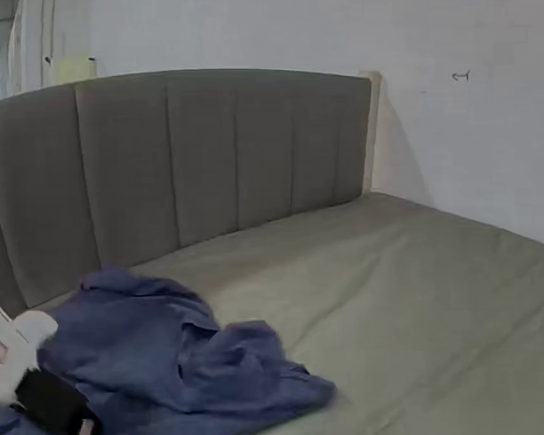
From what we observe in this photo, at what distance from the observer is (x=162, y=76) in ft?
2.140

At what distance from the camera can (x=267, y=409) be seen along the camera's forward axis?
1.056 feet

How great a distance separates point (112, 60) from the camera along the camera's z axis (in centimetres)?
295.3

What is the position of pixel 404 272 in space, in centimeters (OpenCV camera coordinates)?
(23.2, 9.2, 60.3)

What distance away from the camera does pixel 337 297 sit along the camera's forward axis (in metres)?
0.530

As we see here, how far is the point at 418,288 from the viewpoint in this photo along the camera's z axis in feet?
1.791

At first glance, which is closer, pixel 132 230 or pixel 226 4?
pixel 132 230

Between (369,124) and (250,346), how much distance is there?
0.867 m

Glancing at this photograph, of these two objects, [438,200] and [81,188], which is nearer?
[81,188]

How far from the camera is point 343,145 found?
1015 mm

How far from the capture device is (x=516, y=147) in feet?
2.550

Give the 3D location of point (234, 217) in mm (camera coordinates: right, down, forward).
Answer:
(-84, -2, 820)

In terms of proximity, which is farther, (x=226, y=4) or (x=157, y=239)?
(x=226, y=4)

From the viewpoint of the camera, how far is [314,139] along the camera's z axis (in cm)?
92.9

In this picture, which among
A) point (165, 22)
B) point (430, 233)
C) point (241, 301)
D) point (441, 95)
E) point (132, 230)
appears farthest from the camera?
point (165, 22)

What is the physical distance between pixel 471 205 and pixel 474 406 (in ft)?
2.412

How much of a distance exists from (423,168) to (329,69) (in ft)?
1.598

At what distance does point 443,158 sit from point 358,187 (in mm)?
276

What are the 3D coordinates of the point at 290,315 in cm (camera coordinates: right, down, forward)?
(2.5, 13.5, 49.0)

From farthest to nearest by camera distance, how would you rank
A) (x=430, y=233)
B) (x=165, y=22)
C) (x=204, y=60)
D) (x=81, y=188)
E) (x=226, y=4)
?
(x=165, y=22)
(x=204, y=60)
(x=226, y=4)
(x=430, y=233)
(x=81, y=188)

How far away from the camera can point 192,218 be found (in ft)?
2.472

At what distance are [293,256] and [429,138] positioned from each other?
0.593 metres

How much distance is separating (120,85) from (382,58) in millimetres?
773
